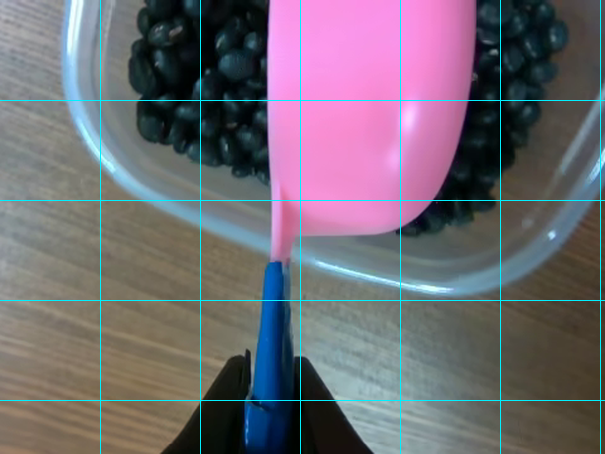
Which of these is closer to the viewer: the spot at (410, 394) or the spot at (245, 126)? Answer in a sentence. The nearer to the camera, of the spot at (410, 394) and the spot at (245, 126), is the spot at (245, 126).
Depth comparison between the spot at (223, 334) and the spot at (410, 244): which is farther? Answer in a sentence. Of the spot at (223, 334) and the spot at (410, 244), the one with the larger depth is the spot at (223, 334).
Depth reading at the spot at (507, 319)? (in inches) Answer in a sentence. From the lens, the spot at (507, 319) is about 9.3 inches away.
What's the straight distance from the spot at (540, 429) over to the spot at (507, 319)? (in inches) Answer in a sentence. The 3D distance between the spot at (540, 429) and the spot at (507, 319) comes to 3.5 inches.
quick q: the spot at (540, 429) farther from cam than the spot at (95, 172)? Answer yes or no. yes
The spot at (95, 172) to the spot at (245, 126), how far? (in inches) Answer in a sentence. Taking depth into account, the spot at (95, 172) and the spot at (245, 126) are 3.3 inches apart.
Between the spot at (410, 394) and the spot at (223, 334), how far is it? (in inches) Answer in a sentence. As the crow flies, the spot at (223, 334) to the spot at (410, 394) is 4.6 inches.
